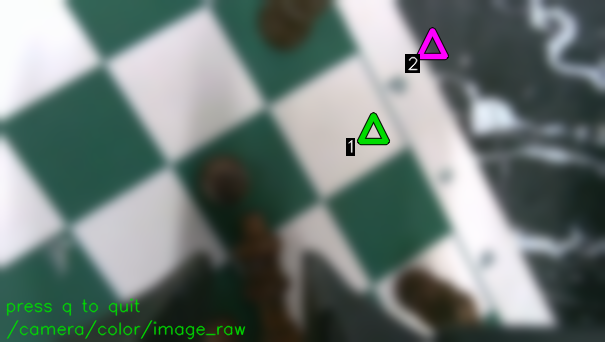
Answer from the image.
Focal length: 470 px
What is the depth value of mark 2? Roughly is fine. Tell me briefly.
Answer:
Estimated at 17 cm.
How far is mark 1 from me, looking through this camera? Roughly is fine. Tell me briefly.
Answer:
Depth: 17 cm.
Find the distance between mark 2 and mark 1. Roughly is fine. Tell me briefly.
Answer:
Around 4 cm, point to point.
